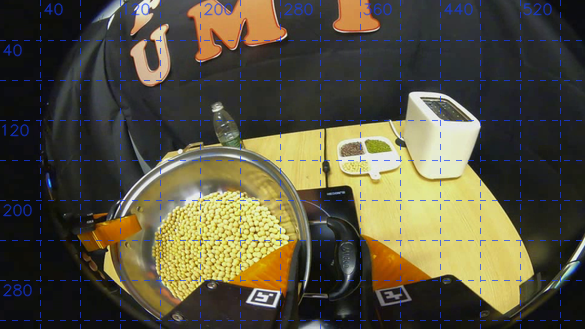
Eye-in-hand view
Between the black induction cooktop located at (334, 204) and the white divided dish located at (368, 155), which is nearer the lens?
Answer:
The black induction cooktop.
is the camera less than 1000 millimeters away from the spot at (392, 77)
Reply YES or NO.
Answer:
YES.
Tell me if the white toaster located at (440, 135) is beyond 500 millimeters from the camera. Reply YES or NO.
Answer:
NO.
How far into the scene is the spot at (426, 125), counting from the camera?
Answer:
285 millimeters.
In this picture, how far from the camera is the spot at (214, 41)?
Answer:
497 millimeters.
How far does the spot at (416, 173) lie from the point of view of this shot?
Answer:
362 millimeters.
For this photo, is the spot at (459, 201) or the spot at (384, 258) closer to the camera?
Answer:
The spot at (384, 258).
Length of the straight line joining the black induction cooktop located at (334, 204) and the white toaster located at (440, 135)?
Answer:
232 millimeters.
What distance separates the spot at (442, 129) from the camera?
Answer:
248 millimeters.
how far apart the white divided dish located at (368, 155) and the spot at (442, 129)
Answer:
215 millimeters.
